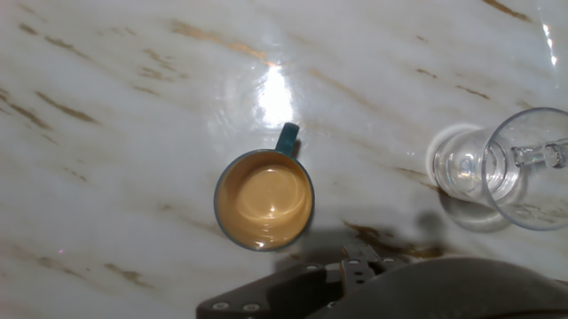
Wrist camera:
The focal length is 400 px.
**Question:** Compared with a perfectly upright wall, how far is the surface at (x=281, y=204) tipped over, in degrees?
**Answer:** 88 degrees.

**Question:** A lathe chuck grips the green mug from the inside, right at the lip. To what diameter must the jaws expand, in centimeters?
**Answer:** 7.7 centimeters.

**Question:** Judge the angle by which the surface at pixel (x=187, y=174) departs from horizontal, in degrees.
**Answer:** 0 degrees.

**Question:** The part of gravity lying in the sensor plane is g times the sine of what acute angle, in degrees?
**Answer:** 1 degree.

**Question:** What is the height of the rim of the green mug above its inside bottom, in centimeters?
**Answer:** 10.3 centimeters.

